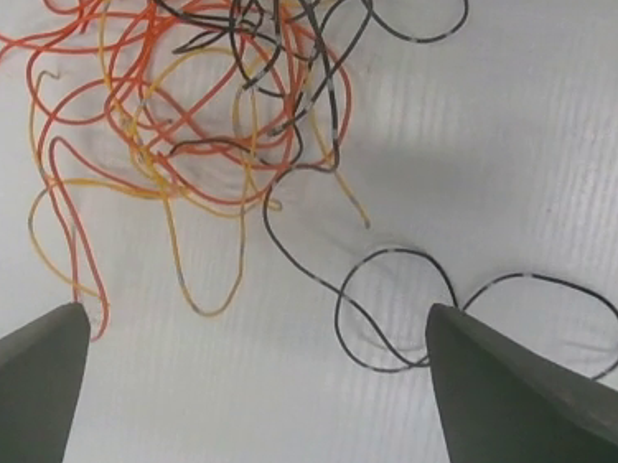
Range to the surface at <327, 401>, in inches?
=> 10.9 inches from the camera.
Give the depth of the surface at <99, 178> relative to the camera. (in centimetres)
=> Maybe 28.5 centimetres.
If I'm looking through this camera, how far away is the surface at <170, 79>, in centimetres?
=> It's 27.0 centimetres away.
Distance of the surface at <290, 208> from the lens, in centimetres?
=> Roughly 26.6 centimetres from the viewpoint.
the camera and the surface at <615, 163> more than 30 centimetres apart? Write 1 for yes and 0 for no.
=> 0
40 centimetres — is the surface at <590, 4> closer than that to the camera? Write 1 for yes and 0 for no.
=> 1
